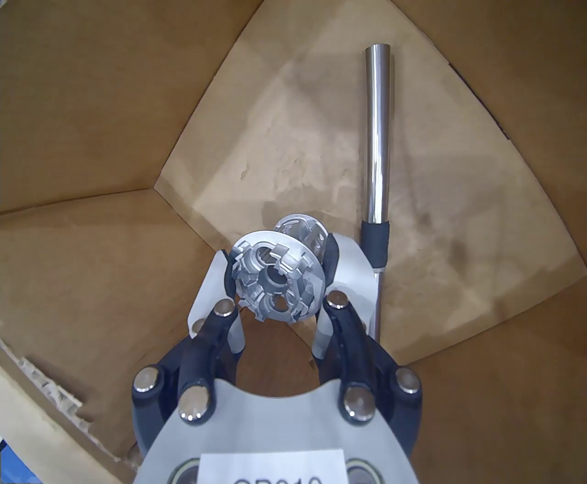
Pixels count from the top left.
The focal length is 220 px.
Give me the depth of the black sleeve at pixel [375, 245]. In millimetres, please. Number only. 159
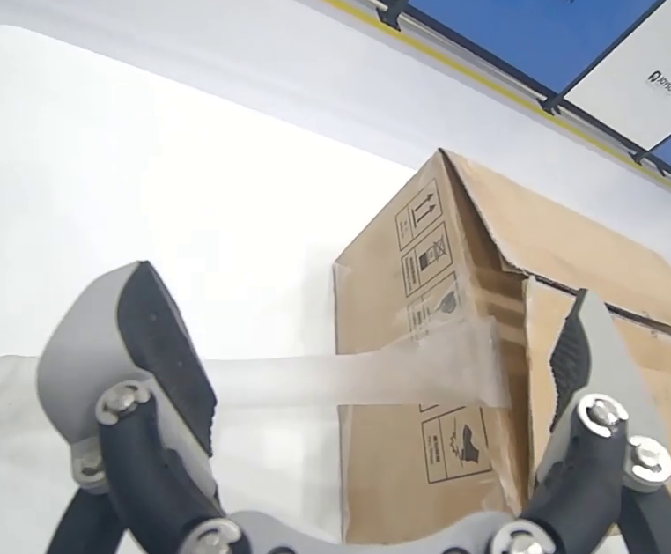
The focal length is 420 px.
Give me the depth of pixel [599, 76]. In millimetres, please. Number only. 2662
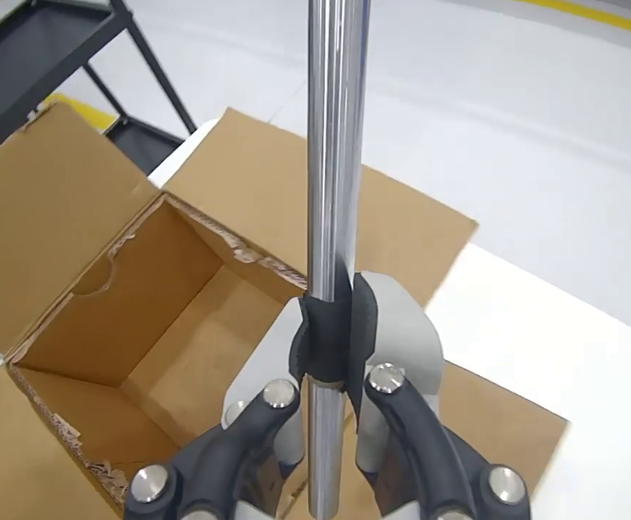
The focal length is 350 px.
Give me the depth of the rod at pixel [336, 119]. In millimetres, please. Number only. 94
